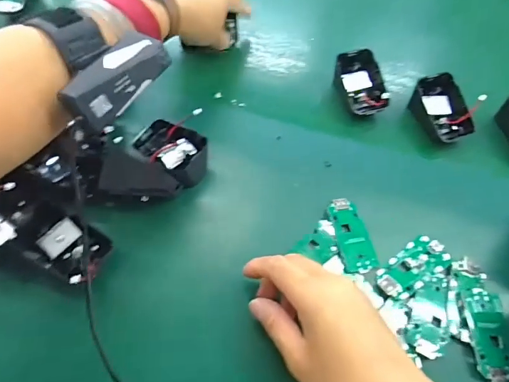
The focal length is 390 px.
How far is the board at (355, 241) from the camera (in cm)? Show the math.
Edges: (335, 199), (364, 273)
Actual span ≈ 6.8 cm
Span in the image = √((364 - 335)² + (273 - 199)²) = 79 px
Depth = focal length × actual span / span in the image = 390 × 6.8 / 79 = 33.6 cm
